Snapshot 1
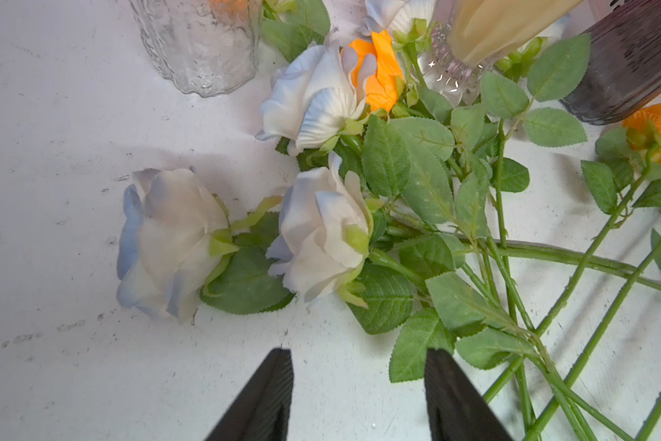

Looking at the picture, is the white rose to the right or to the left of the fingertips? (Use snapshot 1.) left
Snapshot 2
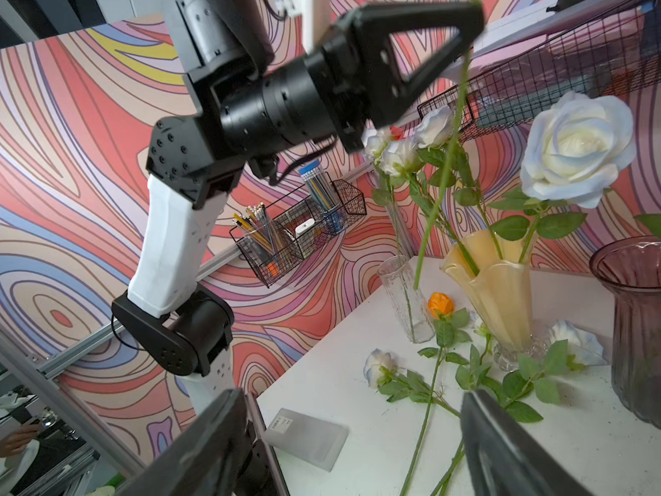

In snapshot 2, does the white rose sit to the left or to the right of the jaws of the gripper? right
